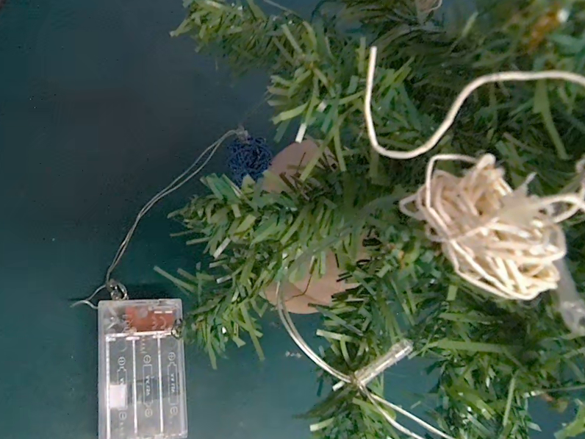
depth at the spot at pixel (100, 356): 287 mm
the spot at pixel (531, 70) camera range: 123 mm
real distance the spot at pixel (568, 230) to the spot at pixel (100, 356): 244 mm
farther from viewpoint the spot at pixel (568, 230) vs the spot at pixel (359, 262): the spot at pixel (359, 262)
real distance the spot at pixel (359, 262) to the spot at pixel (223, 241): 47 mm
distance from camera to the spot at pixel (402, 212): 161 mm
